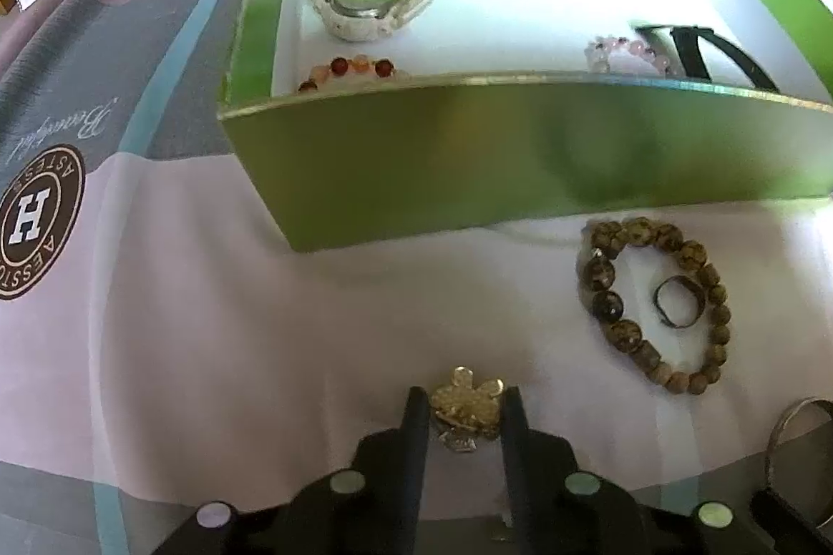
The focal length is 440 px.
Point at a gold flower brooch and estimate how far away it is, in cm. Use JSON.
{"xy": [468, 401], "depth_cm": 12.9}
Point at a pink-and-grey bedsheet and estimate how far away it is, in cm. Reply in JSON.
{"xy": [174, 335], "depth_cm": 12.8}
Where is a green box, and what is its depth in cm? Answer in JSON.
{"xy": [534, 171], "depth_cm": 12.3}
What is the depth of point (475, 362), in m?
0.14
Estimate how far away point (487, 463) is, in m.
0.13
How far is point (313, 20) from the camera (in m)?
0.18
